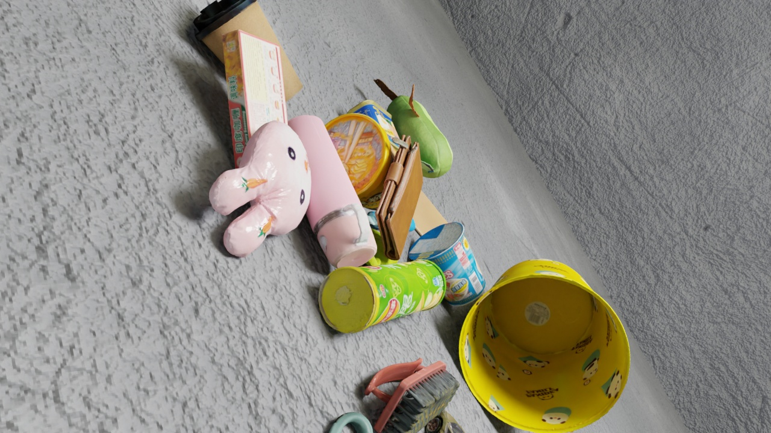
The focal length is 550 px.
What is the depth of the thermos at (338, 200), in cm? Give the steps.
Opposite edges: (291, 119), (360, 266)
True size across the line of sight ≈ 19.5 cm
Size in pixels = sqrt((360 - 291)^2 + (266 - 119)^2) = 162 px
Distance = focal length * true size / size in pixels = 550 * 19.5 / 162 = 66.2 cm
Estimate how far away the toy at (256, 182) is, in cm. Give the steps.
Opposite edges: (257, 128), (257, 247)
True size across the line of sight ≈ 12.2 cm
Size in pixels = 247 - 128 = 119 px
Distance = focal length * true size / size in pixels = 550 * 12.2 / 119 = 56.4 cm
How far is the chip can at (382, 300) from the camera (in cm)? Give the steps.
Opposite edges: (317, 300), (446, 288)
True size across the line of sight ≈ 15.9 cm
Size in pixels = sqrt((446 - 317)^2 + (300 - 288)^2) = 130 px
Distance = focal length * true size / size in pixels = 550 * 15.9 / 130 = 67.3 cm
